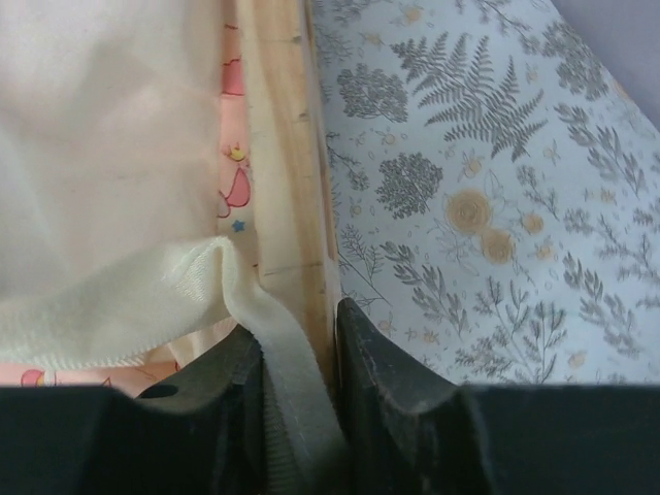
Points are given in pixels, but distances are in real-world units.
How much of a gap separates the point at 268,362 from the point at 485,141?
0.367m

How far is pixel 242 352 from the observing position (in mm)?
95

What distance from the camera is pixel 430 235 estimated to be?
40.8cm

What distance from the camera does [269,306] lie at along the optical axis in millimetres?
119

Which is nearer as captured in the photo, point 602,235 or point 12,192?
point 12,192

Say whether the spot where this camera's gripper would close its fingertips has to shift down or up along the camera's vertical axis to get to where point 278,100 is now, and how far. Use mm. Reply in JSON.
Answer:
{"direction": "up", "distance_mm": 62}

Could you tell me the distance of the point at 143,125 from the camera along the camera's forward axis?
0.725 ft

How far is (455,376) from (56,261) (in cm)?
32.8

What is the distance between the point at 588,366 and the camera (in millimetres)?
399

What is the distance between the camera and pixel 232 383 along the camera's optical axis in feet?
0.252

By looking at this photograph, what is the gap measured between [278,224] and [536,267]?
34.8 cm

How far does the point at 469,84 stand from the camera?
1.368 feet

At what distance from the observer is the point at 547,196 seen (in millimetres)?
409

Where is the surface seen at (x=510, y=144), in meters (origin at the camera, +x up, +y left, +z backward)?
(0.093, -0.164, -0.413)

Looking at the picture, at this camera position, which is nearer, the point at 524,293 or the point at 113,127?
the point at 113,127

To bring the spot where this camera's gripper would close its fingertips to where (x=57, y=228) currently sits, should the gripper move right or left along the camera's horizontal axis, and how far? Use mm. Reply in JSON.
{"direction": "left", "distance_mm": 126}

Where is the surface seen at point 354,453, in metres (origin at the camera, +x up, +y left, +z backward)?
(-0.045, -0.005, -0.098)

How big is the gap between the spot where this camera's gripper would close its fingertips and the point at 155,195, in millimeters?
113

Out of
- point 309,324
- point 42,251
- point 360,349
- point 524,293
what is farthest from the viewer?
point 524,293

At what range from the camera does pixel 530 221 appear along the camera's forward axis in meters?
0.408

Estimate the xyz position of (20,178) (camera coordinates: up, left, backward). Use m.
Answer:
(0.034, 0.153, -0.212)

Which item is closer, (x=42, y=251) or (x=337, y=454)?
(x=337, y=454)

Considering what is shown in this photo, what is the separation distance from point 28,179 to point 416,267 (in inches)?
11.92

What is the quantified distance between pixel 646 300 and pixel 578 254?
7.1cm

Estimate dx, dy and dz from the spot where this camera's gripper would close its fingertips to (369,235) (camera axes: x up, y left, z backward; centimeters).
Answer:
(3.1, -4.3, -26.0)

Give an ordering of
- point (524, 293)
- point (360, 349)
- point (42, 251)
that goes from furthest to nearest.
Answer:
point (524, 293) > point (42, 251) > point (360, 349)

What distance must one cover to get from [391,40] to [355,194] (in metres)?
0.149
